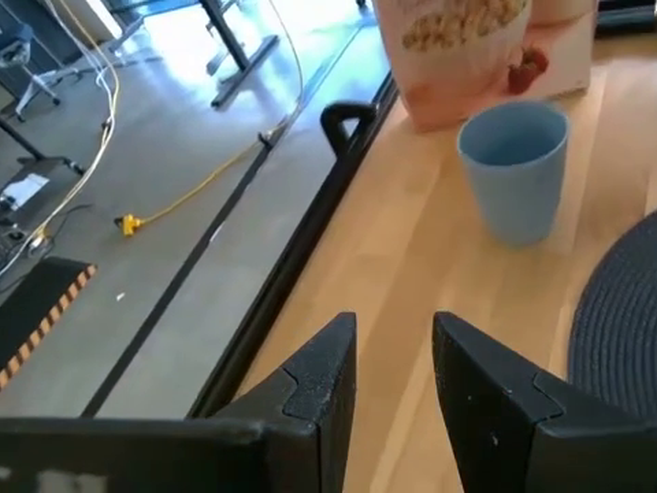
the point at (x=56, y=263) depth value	237.6cm
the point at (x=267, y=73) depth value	283.6cm
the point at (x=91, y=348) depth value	185.5cm
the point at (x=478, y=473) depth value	7.5cm
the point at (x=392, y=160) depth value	50.4cm
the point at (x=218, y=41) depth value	347.5cm
